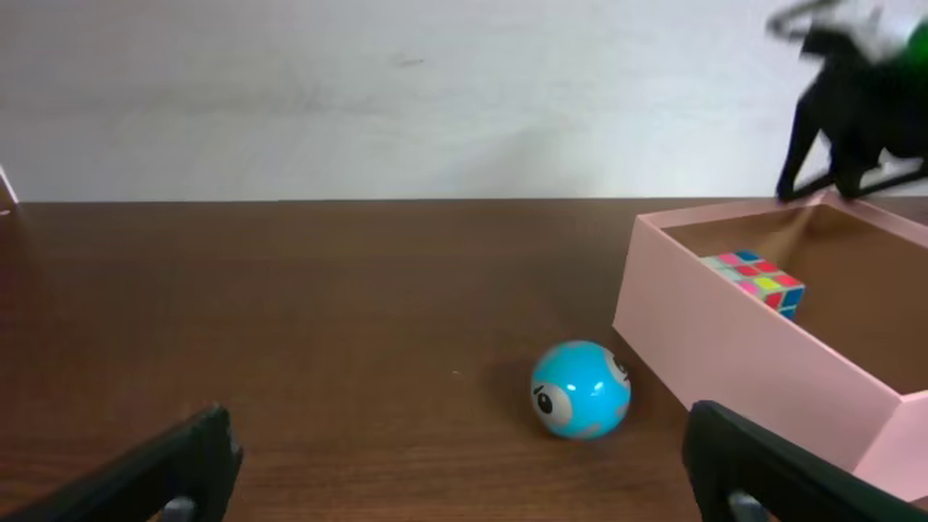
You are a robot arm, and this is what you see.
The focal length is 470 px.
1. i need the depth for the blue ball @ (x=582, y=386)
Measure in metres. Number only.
0.265
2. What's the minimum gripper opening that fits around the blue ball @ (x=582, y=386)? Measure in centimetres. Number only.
5.6
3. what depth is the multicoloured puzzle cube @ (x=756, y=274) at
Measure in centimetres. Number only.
35.3
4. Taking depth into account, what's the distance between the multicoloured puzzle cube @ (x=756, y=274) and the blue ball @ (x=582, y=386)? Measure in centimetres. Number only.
18.7
